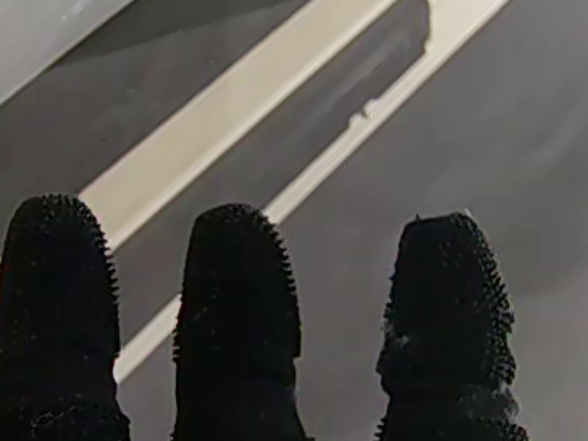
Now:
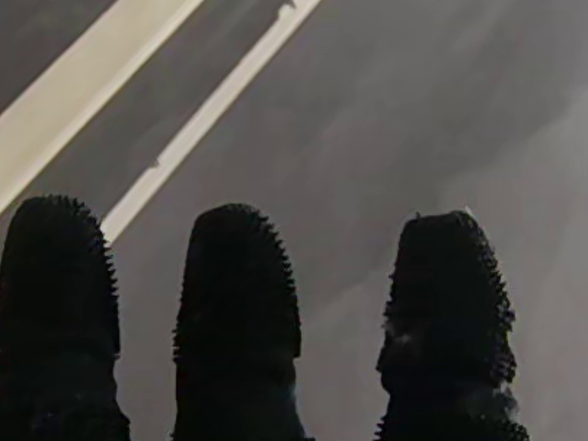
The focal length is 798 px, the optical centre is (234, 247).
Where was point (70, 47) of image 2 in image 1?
[142, 141]
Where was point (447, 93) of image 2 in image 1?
[514, 214]
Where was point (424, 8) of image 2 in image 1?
[496, 126]
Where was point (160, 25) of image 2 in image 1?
[232, 126]
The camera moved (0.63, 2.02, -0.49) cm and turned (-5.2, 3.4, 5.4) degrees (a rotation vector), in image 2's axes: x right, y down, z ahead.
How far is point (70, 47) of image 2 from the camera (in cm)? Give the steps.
Same point in image 1: (142, 141)
Lens distortion: small
Without the rotation = (142, 141) rotated by (5.2, -3.4, -5.4) degrees = (78, 77)
Disparity in y = 77 − 47 = 30 px
Pixels from centre = 77 − 247 = -170 px
Depth = (focal length × move down − pixels from centre × move ahead) / disparity = (798 × 2.02 − (-170) × (-0.49)) / 30 = (1611.96 − 83.3) / 30 = 1528.66 / 30 = 51.0 cm
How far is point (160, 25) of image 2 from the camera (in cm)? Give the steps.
Same point in image 1: (232, 126)
Lens distortion: small
Without the rotation = (232, 126) rotated by (5.2, -3.4, -5.4) degrees = (169, 53)
Disparity in y = 53 − 25 = 28 px
Pixels from centre = 53 − 247 = -194 px
Depth = (focal length × move down − pixels from centre × move ahead) / disparity = (798 × 2.02 − (-194) × (-0.49)) / 28 = (1611.96 − 95.06) / 28 = 1516.9 / 28 = 54.2 cm
